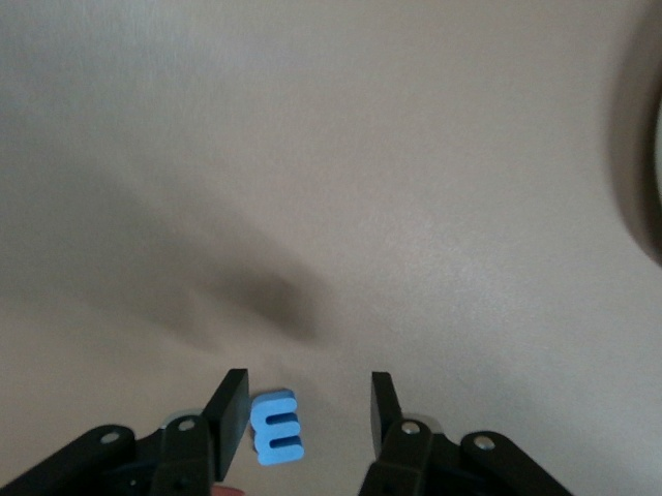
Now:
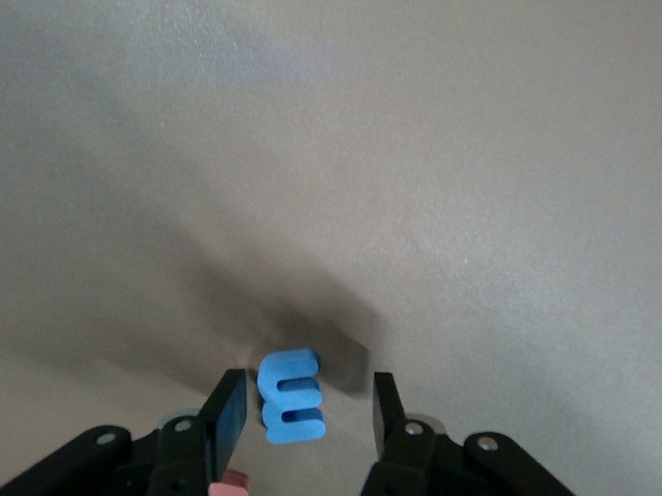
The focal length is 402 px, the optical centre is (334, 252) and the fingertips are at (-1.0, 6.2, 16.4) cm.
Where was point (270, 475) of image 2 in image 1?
[261, 490]
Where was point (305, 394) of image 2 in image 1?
[287, 425]
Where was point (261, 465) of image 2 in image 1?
[253, 483]
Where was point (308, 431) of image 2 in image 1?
[291, 454]
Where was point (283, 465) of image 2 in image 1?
[272, 482]
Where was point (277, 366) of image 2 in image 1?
[265, 406]
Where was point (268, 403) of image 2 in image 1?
[258, 434]
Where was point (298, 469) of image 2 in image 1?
[284, 485]
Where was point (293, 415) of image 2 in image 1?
[278, 442]
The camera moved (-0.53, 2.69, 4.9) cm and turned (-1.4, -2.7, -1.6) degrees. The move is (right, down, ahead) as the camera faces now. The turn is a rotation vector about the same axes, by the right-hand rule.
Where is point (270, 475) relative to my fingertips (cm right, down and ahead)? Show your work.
Same point in image 1: (261, 490)
Lens distortion: small
Corrected for the turn = (261, 490) rotated by (1.4, 2.7, 1.6) degrees = (275, 473)
Shift in x = 275 - 270 = 5 px, too small to triangulate
Depth ≈ 17.0 cm
Right of the camera = (x - centre x) · depth / focal length = (270 - 334) · 17.0 / 402 = -2.7 cm
Down from the camera = (y - centre y) · depth / focal length = (475 - 252) · 17.0 / 402 = 9.4 cm
Offset = (right, down, depth) - fingertips = (-2.7, 9.4, 17.0) - (-1.0, 6.2, 16.4) = (-1.7, 3.2, 0.6) cm
If I closed now, would that point be between the fingertips? no
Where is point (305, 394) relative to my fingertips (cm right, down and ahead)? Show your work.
Same point in image 1: (287, 425)
Lens distortion: small
Corrected for the turn = (287, 425) rotated by (1.4, 2.7, 1.6) degrees = (302, 412)
Shift in y = 412 - 394 = 18 px
Pixels from centre = 412 - 252 = 160 px
Depth = (focal length · move down - pixels from centre · move ahead) / shift = (402 · 2.69 - 160 · 4.9) / 18 = (1081.38 - 784) / 18 = 297.38 / 18 = 16.5 cm
Right of the camera = (x - centre x) · depth / focal length = (305 - 334) · 16.5 / 402 = -1.2 cm
Down from the camera = (y - centre y) · depth / focal length = (394 - 252) · 16.5 / 402 = 5.8 cm
Offset = (right, down, depth) - fingertips = (-1.2, 5.8, 16.5) - (-1.0, 6.2, 16.4) = (-0.2, -0.4, 0.1) cm
If I closed now, would that point be between the fingertips? yes
